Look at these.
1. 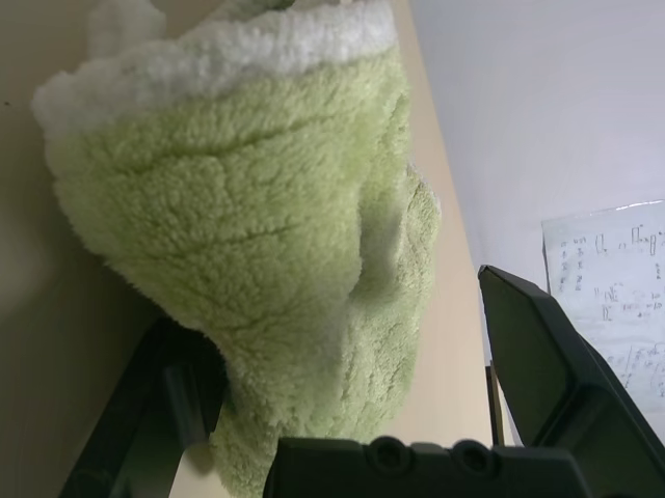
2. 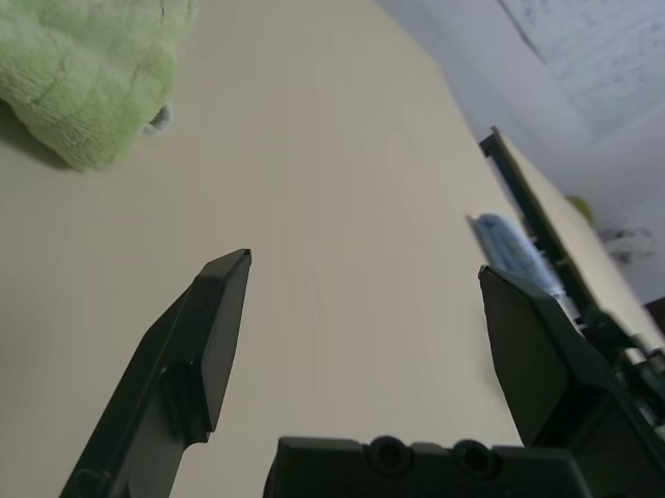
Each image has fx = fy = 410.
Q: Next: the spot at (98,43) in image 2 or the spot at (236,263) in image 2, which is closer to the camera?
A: the spot at (236,263) in image 2
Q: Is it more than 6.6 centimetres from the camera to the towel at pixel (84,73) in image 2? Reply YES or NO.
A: YES
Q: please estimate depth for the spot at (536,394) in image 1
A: 9.0 centimetres
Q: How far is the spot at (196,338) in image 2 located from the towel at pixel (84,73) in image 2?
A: 12.9 centimetres
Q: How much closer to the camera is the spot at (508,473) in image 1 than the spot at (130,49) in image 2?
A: 11.8 centimetres
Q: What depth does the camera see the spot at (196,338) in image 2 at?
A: 8.6 centimetres
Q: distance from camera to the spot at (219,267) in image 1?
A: 7.2 centimetres
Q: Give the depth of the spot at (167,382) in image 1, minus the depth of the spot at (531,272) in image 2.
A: -45.2 centimetres
